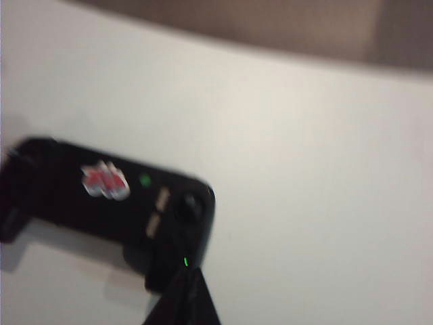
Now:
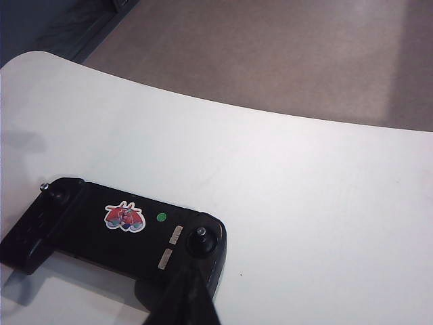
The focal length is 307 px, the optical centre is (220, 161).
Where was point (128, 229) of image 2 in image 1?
[112, 197]
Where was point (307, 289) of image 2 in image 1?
[294, 247]
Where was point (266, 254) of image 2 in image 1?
[254, 214]
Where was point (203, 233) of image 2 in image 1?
[192, 202]
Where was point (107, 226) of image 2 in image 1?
[89, 193]
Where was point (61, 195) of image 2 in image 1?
[33, 159]
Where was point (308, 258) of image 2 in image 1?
[296, 217]
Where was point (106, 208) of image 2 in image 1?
[85, 173]
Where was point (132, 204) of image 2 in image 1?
[113, 168]
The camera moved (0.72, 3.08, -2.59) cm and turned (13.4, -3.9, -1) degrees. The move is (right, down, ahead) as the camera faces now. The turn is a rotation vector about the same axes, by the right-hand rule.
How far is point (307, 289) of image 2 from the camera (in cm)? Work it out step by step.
In image 1: (294, 247)
Lens distortion: small
With the camera's turn undone = (294, 247) rotated by (-13.4, 3.9, 1) degrees = (323, 336)
Shift in y = 336 - 289 = 47 px
Pixels from centre = 336 - 161 = 175 px
Depth = (focal length * move down - pixels from centre * move ahead) / shift = (307 * 3.08 - 175 * (-2.59)) / 47 = (945.56 - (-453.25)) / 47 = 1398.81 / 47 = 29.8 cm
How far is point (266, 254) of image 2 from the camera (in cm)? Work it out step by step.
In image 1: (254, 214)
Lens distortion: small
With the camera's turn undone = (254, 214) rotated by (-13.4, 3.9, 1) degrees = (277, 294)
Shift in y = 294 - 254 = 40 px
Pixels from centre = 294 - 161 = 133 px
Depth = (focal length * move down - pixels from centre * move ahead) / shift = (307 * 3.08 - 133 * (-2.59)) / 40 = (945.56 - (-344.47)) / 40 = 1290.03 / 40 = 32.3 cm
